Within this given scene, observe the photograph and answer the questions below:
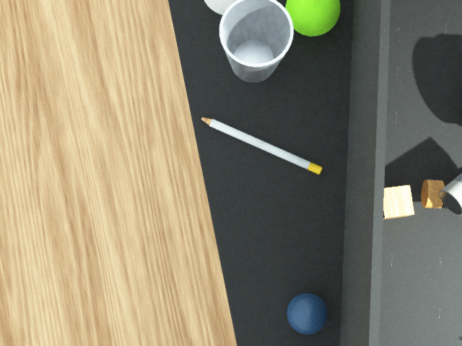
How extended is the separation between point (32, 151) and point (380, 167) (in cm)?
119.7

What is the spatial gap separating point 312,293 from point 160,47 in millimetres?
1044

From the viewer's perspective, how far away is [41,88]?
1.721 meters

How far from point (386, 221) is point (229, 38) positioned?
0.866ft

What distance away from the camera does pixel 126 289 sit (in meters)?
1.662

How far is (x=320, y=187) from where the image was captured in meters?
0.828

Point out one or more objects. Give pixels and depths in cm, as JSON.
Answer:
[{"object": "ball", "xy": [307, 313], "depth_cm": 76.9}, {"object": "pen", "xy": [263, 145], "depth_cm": 82.6}]

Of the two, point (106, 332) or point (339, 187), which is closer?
point (339, 187)

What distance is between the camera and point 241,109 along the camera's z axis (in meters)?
0.840

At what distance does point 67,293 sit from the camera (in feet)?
5.449

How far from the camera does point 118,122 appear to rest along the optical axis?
5.611 ft

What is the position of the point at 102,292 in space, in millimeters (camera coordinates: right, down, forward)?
(-286, 267, 1661)

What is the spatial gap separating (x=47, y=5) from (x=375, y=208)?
51.12 inches

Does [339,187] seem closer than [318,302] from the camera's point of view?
No

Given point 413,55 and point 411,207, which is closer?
point 411,207

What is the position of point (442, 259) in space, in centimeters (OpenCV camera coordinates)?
(23.2, 9.5, 81.5)

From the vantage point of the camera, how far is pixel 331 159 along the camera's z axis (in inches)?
32.77

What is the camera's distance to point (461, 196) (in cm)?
74.5
